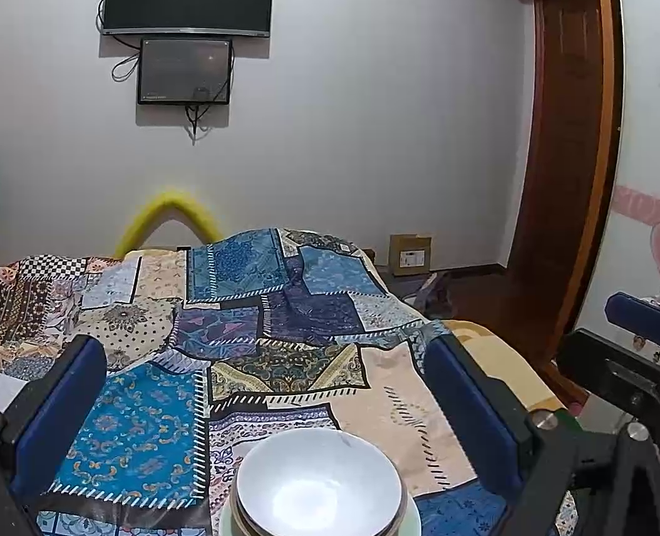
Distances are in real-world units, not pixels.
Prompt: distance from the spot at <111, 459> to the spot at <503, 94>?
Response: 2535 mm

Prompt: If I'm looking through this camera, how far away is the spot at <102, 417>?
Response: 419 mm

Prompt: Which has the lower depth value, the spot at <95, 483> or the spot at <331, 309>?
Response: The spot at <95, 483>

Prompt: Give me the direct distance from the spot at <201, 360> to the spot at <95, 483>.
Response: 298 mm

